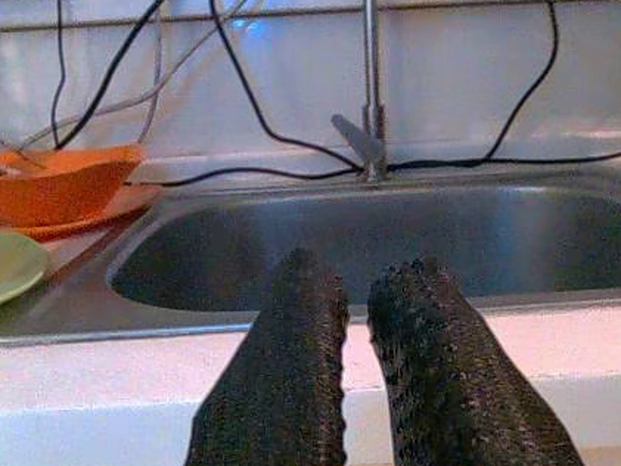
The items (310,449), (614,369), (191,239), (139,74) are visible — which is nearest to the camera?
(310,449)

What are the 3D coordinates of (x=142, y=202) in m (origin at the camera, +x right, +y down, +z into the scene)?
(-0.169, -0.031, 0.597)

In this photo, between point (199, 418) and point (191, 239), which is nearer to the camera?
point (199, 418)

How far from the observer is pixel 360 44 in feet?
2.387

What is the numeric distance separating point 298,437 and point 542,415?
0.093 ft

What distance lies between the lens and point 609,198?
0.593 meters

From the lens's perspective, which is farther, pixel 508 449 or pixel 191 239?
pixel 191 239

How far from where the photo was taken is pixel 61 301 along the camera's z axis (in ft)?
1.187

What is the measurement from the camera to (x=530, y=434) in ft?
0.206

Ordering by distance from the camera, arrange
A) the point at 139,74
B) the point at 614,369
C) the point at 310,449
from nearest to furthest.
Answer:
the point at 310,449
the point at 614,369
the point at 139,74

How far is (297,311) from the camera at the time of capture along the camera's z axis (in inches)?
3.14

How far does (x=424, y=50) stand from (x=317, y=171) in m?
0.198

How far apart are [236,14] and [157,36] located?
97 mm

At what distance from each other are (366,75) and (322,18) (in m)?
0.099

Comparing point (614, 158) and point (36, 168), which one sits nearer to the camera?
point (36, 168)

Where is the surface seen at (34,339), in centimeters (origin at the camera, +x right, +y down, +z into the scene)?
(-14.3, 5.5, 30.7)

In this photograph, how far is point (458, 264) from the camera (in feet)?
2.254

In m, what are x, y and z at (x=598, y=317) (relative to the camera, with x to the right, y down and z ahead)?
(0.142, 0.042, 0.287)

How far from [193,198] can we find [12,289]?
332mm

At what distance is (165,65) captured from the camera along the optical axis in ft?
2.353

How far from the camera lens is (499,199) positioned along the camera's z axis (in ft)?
2.175

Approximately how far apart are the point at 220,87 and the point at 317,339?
27.33 inches

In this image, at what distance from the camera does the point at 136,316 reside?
333 mm
